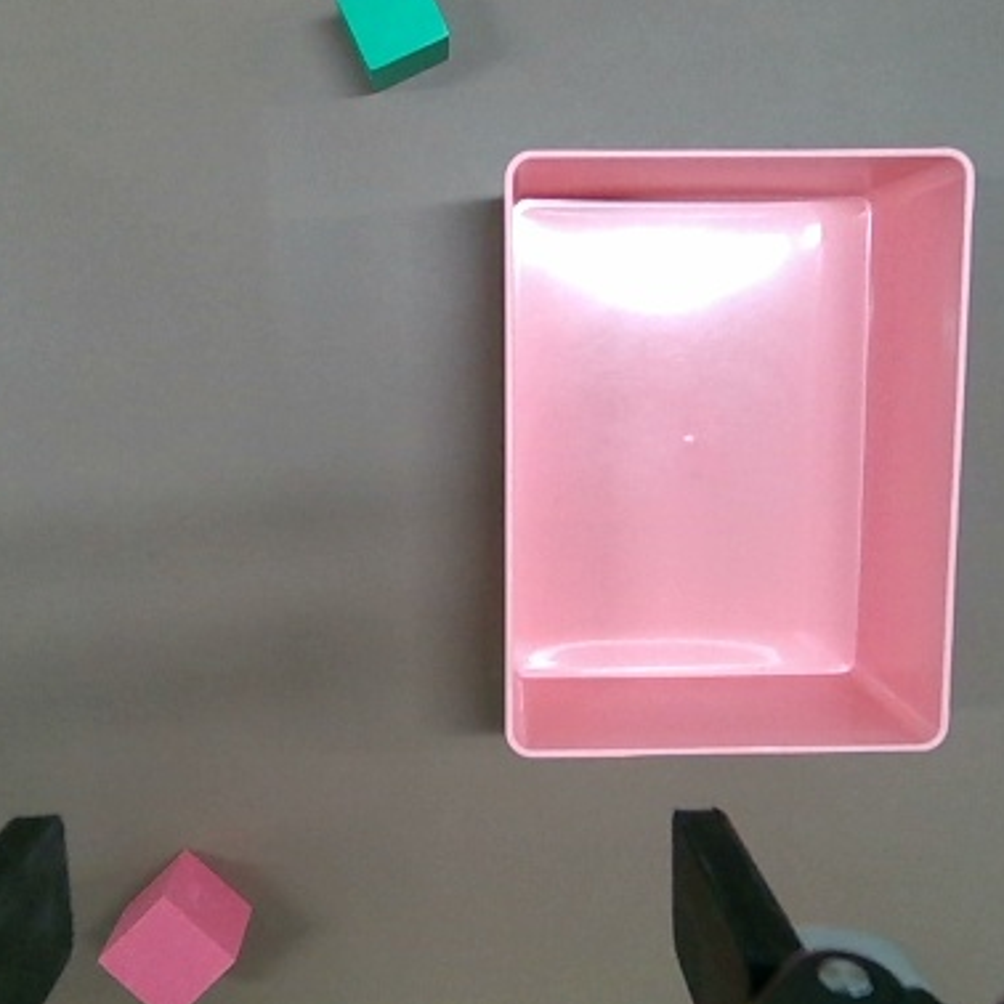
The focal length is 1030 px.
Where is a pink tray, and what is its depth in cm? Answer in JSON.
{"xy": [737, 362], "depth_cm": 63.3}
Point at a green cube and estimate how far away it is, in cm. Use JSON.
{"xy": [389, 9], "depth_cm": 56.3}
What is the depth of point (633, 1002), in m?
0.69
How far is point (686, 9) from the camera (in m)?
0.61
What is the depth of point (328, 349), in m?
0.63
